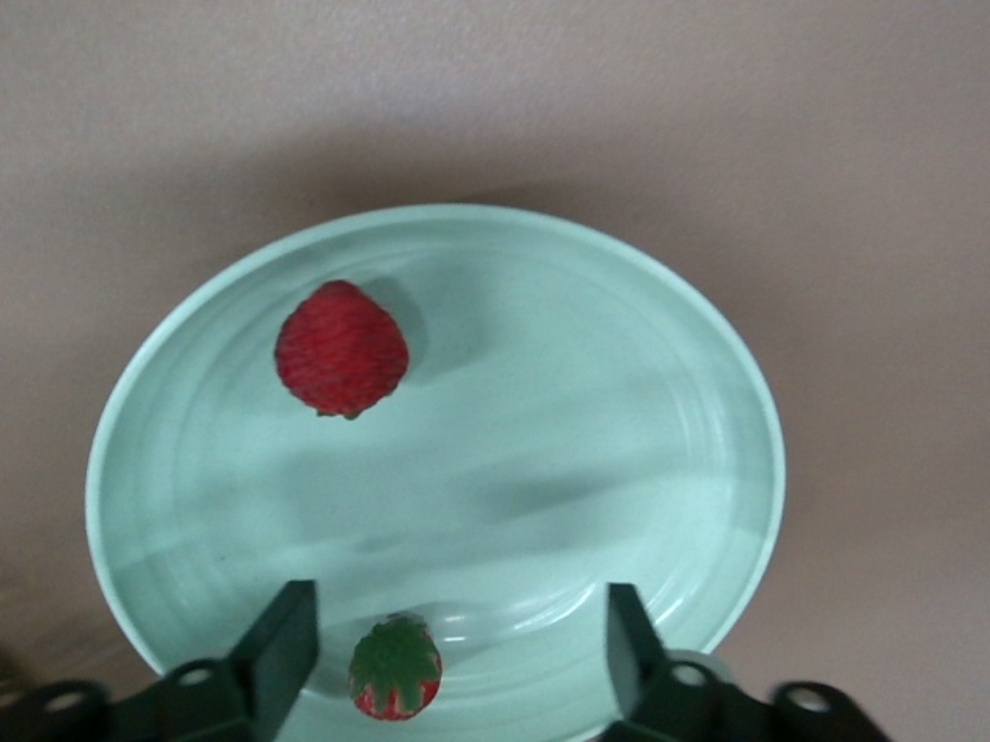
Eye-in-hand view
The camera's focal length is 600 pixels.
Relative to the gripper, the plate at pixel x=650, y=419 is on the right.
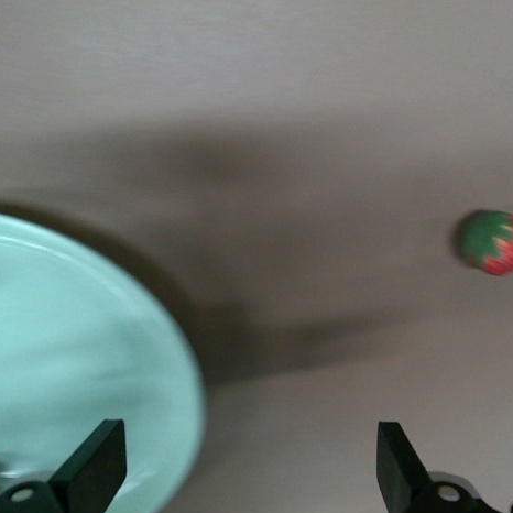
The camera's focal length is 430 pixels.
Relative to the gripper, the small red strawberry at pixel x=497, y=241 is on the right.
